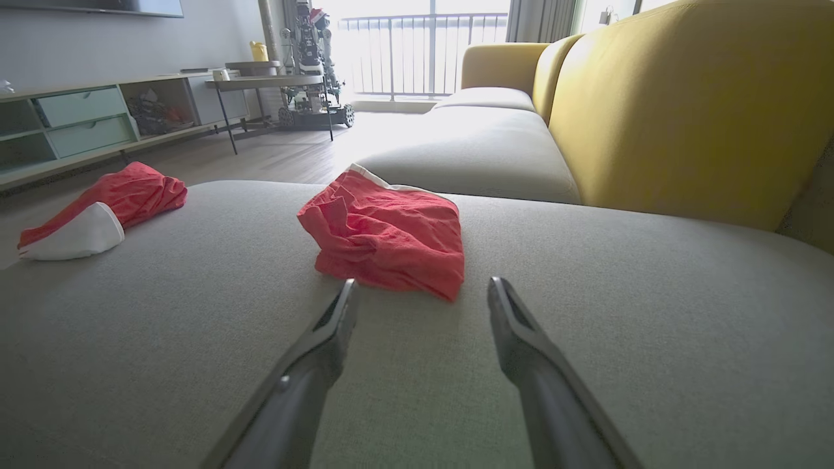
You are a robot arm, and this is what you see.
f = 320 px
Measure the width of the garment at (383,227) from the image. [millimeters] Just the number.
152
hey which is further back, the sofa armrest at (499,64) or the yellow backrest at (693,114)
sofa armrest
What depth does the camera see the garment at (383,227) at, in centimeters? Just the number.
29.9
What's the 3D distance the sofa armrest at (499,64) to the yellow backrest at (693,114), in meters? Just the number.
2.488
